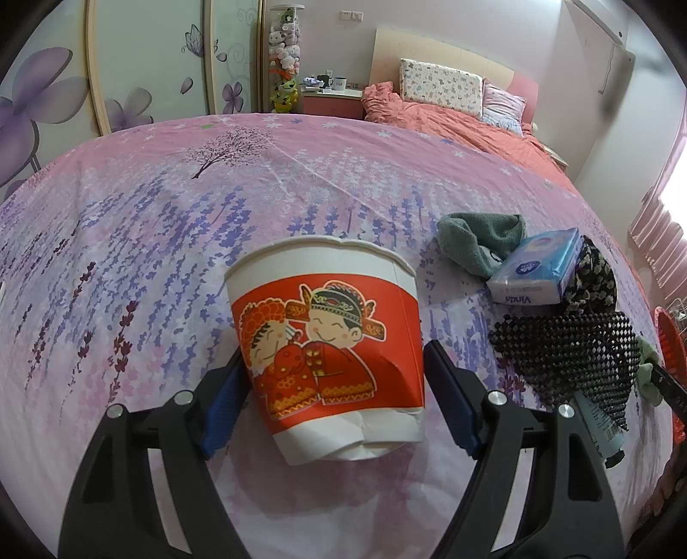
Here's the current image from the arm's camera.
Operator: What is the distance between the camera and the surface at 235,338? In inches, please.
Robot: 4.9in
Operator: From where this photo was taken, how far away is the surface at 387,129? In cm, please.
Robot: 32.5cm
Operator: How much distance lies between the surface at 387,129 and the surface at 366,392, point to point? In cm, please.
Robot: 35.7cm
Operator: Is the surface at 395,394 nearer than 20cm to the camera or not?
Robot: yep
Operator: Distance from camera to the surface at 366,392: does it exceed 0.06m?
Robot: yep
